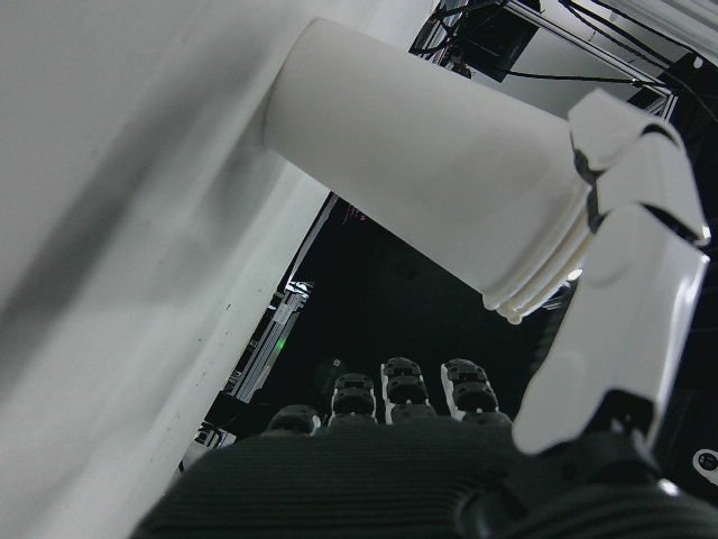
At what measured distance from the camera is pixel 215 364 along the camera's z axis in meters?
0.355

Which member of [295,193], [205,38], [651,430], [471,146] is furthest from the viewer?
[295,193]

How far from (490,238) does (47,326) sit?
12.6 cm

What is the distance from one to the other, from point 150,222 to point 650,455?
121 millimetres

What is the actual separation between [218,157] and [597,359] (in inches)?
4.93

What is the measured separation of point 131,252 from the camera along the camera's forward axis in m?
0.134

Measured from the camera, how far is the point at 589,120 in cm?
10.5

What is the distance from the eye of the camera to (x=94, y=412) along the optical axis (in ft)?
0.555

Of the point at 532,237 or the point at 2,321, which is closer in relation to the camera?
the point at 2,321

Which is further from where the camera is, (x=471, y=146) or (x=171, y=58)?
(x=471, y=146)

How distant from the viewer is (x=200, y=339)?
0.874ft

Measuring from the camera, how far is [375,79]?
17.1 cm

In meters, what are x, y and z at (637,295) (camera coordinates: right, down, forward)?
(0.040, 0.003, 0.075)

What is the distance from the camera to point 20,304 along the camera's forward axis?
98 millimetres

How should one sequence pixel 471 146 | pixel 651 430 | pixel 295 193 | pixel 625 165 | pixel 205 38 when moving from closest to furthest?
pixel 651 430
pixel 625 165
pixel 205 38
pixel 471 146
pixel 295 193

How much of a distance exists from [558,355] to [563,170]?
0.095 metres

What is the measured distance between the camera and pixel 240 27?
130mm

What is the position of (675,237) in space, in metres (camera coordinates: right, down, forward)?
(0.047, -0.005, 0.077)

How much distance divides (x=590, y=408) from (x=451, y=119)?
0.381 feet

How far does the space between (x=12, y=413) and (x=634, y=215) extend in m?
0.133

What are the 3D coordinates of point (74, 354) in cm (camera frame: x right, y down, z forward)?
(-7.3, 2.1, 13.2)

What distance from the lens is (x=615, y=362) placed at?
0.236 ft

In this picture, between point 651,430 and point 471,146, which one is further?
point 471,146
